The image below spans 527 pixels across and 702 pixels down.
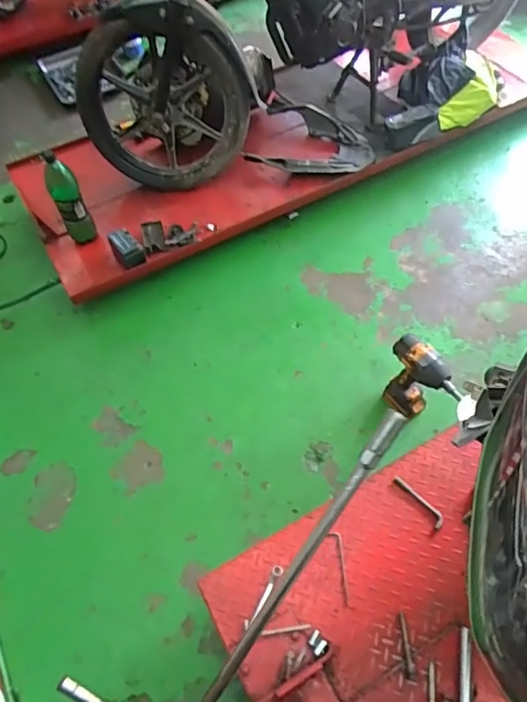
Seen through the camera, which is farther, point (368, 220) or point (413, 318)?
point (368, 220)

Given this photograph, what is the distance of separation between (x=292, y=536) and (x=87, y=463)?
2.110ft

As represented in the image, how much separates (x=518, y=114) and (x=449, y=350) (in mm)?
1166

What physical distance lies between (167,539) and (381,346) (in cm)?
85.1

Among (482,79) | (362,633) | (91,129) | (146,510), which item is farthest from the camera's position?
(482,79)

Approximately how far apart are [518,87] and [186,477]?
1.953 meters

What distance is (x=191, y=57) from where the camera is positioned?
60.80 inches

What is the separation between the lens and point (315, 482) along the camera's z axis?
1374mm

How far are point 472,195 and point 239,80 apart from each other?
1013mm

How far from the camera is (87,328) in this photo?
1.607 meters

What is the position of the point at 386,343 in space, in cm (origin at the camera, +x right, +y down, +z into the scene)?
(38.9, -2.4, 160.0)

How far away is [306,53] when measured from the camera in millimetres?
1615

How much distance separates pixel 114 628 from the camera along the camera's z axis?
1.206 meters

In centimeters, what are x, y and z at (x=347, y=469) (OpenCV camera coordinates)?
(23.2, 32.5, 138.8)

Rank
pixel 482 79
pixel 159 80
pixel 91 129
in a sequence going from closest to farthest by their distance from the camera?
pixel 159 80, pixel 91 129, pixel 482 79

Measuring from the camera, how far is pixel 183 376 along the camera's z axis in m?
1.557

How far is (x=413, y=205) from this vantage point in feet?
6.334

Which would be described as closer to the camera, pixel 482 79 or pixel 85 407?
pixel 85 407

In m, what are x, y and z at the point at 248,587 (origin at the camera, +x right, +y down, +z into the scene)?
(-0.033, 0.514, 1.095)

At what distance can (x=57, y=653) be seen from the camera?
1.176 metres

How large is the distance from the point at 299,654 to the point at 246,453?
532 mm

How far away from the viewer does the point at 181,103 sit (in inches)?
62.54

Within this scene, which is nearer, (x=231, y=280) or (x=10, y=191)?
(x=231, y=280)
